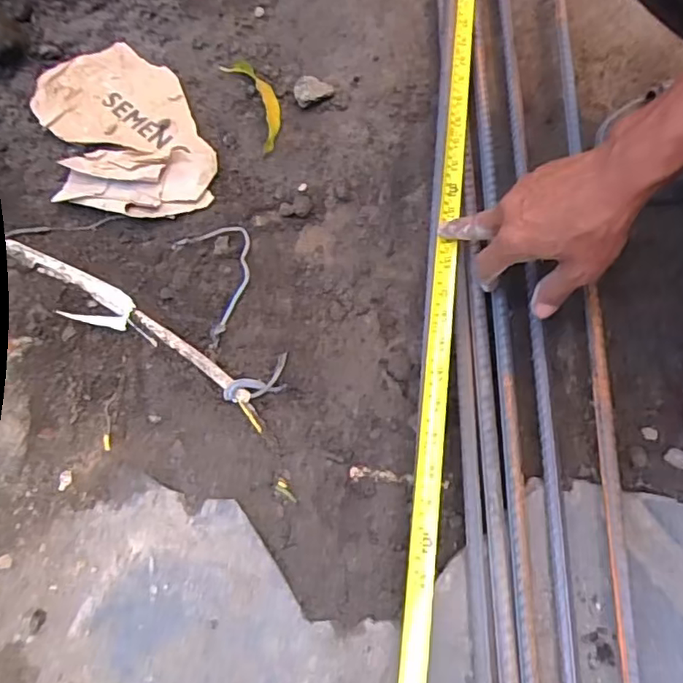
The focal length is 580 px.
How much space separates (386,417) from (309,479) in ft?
0.281

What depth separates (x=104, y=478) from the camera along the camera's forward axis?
1.486 feet

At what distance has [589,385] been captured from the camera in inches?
19.43

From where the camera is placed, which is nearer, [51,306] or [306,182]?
[51,306]

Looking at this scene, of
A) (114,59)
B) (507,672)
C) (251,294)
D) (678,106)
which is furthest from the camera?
(114,59)

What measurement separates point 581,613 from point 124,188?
524mm

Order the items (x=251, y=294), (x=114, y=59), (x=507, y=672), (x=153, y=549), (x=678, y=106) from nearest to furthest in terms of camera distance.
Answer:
1. (x=678, y=106)
2. (x=507, y=672)
3. (x=153, y=549)
4. (x=251, y=294)
5. (x=114, y=59)

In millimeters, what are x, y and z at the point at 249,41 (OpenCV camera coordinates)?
(-101, -327, 633)

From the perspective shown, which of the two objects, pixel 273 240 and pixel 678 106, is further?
pixel 273 240

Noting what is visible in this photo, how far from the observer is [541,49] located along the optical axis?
0.620 m

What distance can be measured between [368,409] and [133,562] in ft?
0.724

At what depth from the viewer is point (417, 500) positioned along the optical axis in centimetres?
42.7

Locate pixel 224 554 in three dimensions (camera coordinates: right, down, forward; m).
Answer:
(-0.088, 0.161, 0.438)

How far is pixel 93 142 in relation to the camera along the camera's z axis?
578 mm

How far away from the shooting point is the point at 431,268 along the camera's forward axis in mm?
500

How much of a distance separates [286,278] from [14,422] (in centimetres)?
24.9

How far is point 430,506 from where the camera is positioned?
42.5 cm

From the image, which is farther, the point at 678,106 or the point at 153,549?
the point at 153,549

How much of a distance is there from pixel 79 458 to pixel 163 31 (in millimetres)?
470

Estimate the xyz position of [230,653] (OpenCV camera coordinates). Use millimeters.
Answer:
(-80, 225, 418)

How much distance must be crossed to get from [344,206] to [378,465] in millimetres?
246

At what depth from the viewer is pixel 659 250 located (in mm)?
547

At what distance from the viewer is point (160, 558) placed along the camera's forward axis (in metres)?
0.438
